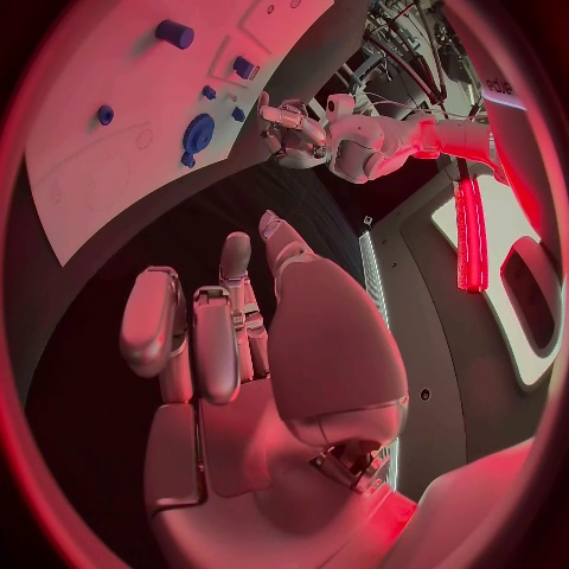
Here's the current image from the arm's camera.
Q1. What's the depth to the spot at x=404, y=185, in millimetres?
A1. I'd estimate 2198 mm.

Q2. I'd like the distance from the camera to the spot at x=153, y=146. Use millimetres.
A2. Close to 142 mm.

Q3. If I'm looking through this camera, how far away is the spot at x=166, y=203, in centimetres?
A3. Somewhere near 27.2 cm.

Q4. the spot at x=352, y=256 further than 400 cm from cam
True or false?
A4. False

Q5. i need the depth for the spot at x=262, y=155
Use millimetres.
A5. The camera is 601 mm from the spot at x=262, y=155.

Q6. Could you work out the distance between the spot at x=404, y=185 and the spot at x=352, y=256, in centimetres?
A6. The distance is about 164.7 cm.

